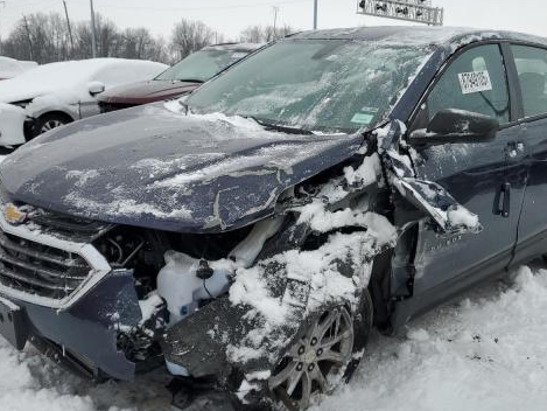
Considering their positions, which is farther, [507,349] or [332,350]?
[507,349]

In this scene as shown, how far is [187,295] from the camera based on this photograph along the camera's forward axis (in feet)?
7.04

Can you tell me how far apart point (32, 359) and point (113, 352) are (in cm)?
95

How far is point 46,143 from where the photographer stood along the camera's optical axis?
2976 millimetres

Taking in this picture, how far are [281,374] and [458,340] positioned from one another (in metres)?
1.37

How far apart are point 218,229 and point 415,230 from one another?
41.7 inches

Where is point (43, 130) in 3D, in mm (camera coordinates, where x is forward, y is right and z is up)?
(8166, -3178, 1042)

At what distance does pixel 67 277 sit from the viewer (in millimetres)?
2164

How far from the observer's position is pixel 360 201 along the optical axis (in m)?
2.53

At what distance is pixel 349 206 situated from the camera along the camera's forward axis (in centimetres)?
248

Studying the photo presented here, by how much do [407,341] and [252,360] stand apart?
1360mm

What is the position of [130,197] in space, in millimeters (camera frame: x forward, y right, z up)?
(2170, -532, 28)

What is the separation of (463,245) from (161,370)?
1668mm

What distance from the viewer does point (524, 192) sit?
334cm

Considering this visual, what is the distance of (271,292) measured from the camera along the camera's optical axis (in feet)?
7.10

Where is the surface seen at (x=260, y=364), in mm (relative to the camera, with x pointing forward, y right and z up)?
(2094, -46, -580)

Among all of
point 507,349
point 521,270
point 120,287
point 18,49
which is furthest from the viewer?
point 18,49

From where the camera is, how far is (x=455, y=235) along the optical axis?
9.50 feet

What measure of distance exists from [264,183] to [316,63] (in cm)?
140

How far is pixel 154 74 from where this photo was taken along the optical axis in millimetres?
9777

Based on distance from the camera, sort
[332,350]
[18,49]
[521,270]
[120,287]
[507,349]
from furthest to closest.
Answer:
[18,49], [521,270], [507,349], [332,350], [120,287]

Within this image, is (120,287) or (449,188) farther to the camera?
(449,188)

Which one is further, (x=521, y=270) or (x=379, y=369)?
(x=521, y=270)
